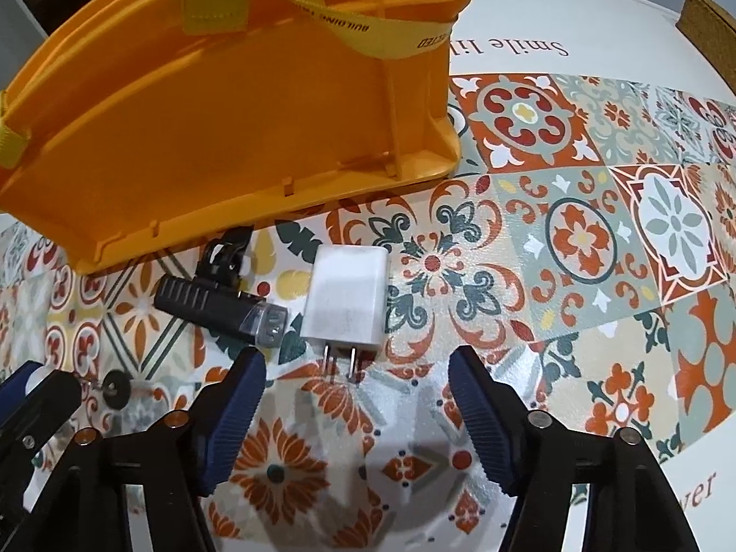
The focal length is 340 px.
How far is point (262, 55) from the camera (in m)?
0.099
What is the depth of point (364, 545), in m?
0.125
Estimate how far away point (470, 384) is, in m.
0.092
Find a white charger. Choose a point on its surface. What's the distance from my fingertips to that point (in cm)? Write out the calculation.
Where the fingertips would meet: at (358, 359), depth ≈ 12.9 cm
White charger: at (345, 308), depth ≈ 14.8 cm
Ahead = object depth - fingertip depth = 14.8 - 12.9 = 1.9 cm
Right of the fingertips ≈ -0.5 cm
Down from the fingertips ≈ -1.8 cm
Distance = √(ahead² + right² + down²) = √(1.9² + (-0.5)² + (-1.8)²) = 2.7 cm
